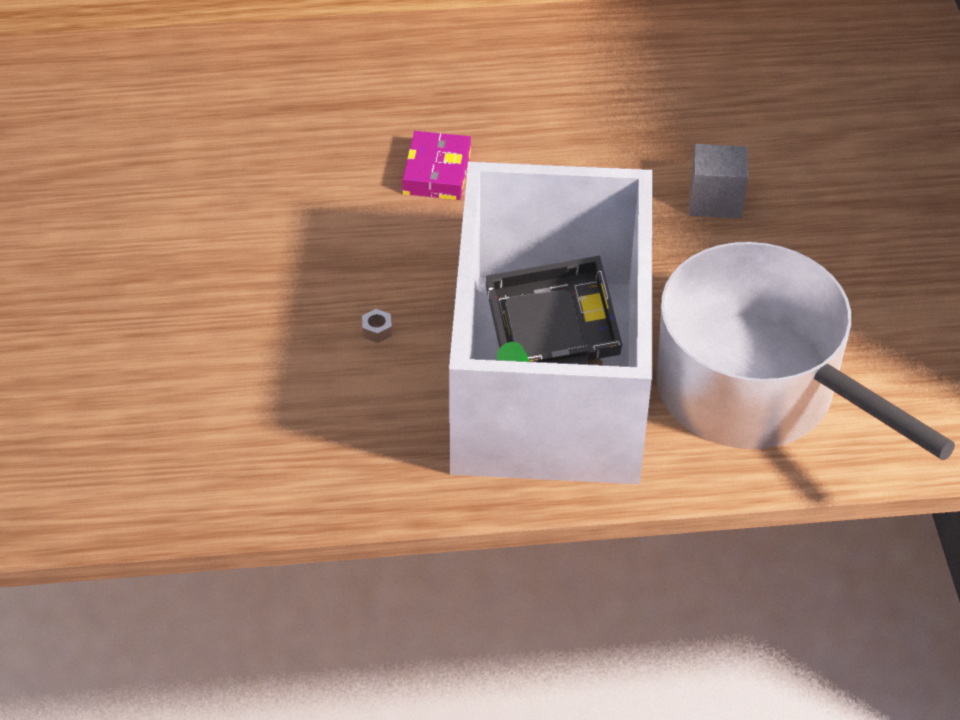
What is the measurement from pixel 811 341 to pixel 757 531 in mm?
713

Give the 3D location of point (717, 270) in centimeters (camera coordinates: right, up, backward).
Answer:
(26.1, 9.9, -216.9)

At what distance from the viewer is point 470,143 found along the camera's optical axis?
2.396 metres

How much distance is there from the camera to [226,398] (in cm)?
214.7

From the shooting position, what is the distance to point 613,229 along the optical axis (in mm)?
2194

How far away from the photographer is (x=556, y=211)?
217.8 cm

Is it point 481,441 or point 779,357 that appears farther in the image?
point 779,357

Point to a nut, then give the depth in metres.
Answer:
(374,320), 2.214 metres

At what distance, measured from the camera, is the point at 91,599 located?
2771mm

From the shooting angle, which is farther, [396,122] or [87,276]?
[396,122]

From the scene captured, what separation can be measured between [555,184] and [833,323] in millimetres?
337

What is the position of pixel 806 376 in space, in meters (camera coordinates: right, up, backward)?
(0.336, -0.017, -2.027)

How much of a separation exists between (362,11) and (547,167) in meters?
0.549

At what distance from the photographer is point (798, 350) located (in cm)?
219.3

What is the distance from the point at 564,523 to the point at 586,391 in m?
0.157

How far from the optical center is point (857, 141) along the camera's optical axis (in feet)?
7.959

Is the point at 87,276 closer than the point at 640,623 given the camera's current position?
Yes

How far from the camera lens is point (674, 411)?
212.6cm
